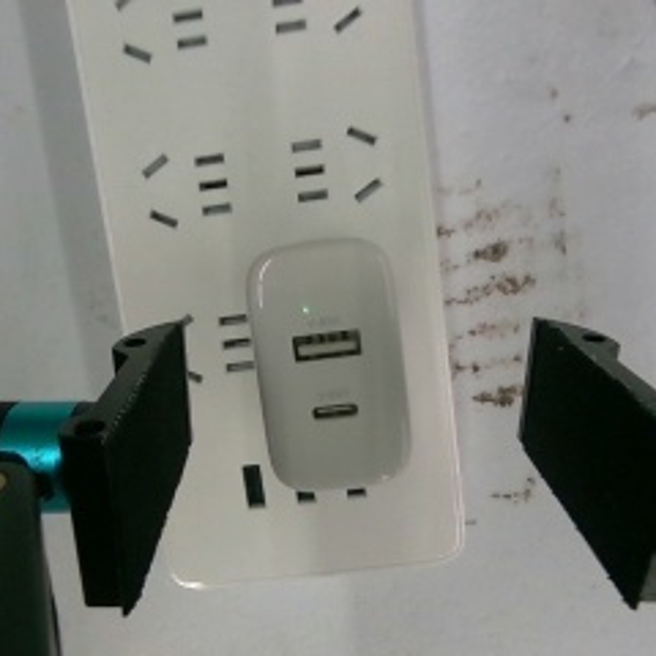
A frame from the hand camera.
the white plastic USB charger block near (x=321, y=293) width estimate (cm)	3.7
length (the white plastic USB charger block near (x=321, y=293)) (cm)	6.6
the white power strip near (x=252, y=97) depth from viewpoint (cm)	15.1
